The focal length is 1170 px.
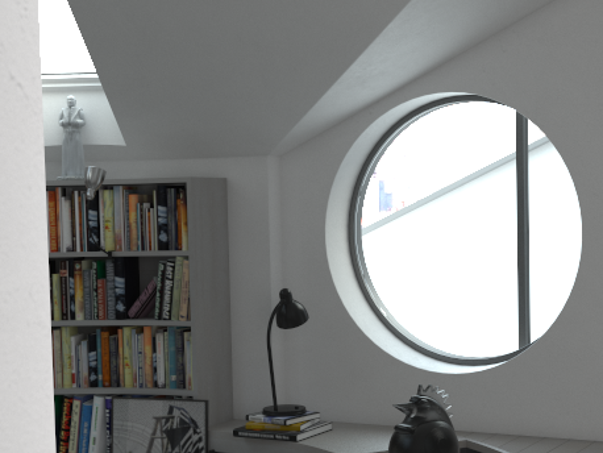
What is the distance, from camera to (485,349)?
85.2 feet

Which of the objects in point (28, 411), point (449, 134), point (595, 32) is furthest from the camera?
point (449, 134)

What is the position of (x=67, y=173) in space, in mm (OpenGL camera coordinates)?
(-1281, 289, -6589)

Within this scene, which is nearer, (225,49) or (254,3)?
(254,3)

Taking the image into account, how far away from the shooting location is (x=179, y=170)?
6.74 m

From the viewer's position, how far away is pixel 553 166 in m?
42.5

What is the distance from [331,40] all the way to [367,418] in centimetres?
212

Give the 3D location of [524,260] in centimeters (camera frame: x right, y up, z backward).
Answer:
(452, -68, -2339)

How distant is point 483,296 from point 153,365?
20198 millimetres

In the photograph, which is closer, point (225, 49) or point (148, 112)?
point (225, 49)

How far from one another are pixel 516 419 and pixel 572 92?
1.67 meters

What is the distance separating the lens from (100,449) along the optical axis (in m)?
6.59

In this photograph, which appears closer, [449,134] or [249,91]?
[249,91]

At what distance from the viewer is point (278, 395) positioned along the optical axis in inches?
257

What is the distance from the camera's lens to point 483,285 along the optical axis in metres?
26.1

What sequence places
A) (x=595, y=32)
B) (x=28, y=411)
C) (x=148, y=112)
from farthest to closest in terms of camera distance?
(x=148, y=112) → (x=595, y=32) → (x=28, y=411)

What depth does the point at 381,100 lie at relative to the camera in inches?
246

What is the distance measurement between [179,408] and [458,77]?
90.9 inches

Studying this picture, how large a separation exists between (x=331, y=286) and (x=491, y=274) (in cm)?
2008

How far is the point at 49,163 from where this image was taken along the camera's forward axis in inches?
271

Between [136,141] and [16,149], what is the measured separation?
17.9 ft

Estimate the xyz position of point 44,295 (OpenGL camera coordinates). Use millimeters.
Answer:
(-277, -76, -1287)

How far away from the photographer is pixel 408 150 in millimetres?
37823
